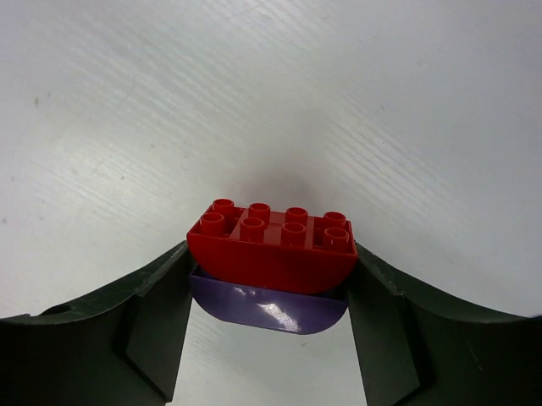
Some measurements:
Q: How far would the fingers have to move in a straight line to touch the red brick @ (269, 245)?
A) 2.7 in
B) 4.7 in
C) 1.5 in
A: C) 1.5 in
